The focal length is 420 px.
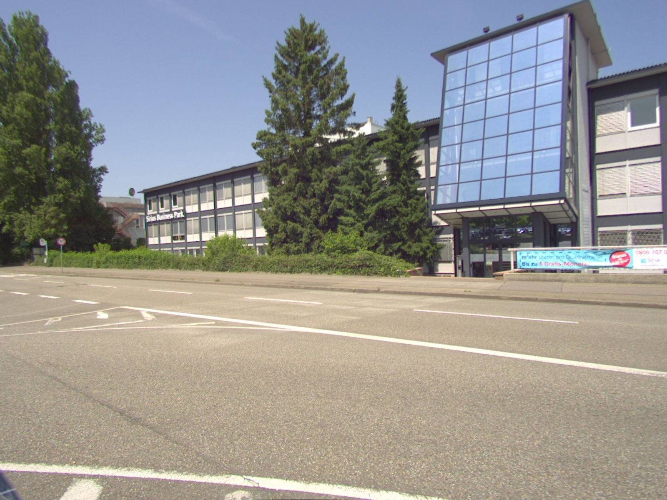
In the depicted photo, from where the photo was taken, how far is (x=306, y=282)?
62.7 feet

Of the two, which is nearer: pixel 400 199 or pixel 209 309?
pixel 209 309

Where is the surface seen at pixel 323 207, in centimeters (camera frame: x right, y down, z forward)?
(-74, -285, 2877)

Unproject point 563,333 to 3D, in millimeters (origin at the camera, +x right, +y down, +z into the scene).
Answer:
(3971, 1414, 7524)

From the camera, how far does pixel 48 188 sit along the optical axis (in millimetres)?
49257

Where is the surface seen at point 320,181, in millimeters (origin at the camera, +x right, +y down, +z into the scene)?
(-937, -4604, 28646)

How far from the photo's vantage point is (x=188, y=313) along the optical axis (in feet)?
34.2

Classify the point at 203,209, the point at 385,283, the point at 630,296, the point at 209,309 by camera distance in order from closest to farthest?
the point at 209,309
the point at 630,296
the point at 385,283
the point at 203,209

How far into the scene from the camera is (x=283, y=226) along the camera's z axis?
94.0 feet

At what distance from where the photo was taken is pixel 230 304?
41.1ft

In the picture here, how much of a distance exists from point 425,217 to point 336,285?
40.6 feet

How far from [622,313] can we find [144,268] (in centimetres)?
3108

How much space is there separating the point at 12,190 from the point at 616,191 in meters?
60.2

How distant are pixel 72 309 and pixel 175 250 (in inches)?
1682

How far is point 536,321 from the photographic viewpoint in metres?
8.67

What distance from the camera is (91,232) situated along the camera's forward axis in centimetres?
5599

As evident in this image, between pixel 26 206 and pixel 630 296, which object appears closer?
pixel 630 296

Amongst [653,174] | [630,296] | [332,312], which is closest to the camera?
[332,312]

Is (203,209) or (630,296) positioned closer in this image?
(630,296)

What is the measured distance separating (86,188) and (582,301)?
201 feet

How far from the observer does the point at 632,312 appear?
1015 cm

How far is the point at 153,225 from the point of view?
5581 cm

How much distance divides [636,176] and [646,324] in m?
19.5
